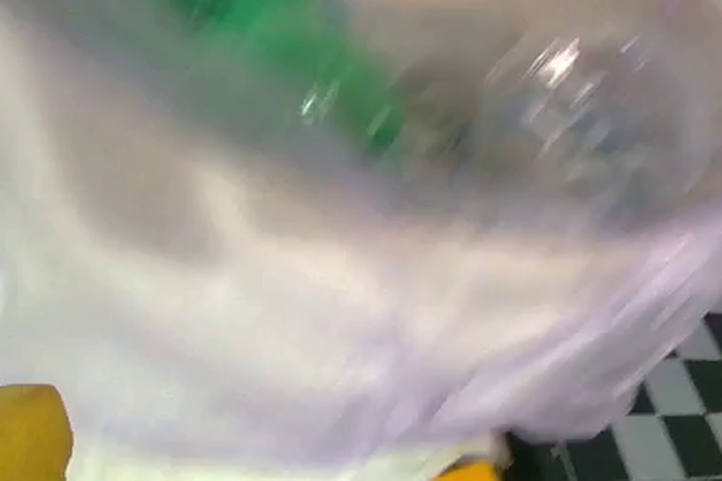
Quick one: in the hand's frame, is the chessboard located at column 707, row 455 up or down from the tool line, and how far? You'd move 299 mm down.
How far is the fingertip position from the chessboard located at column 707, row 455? 432 mm from the fingertips.
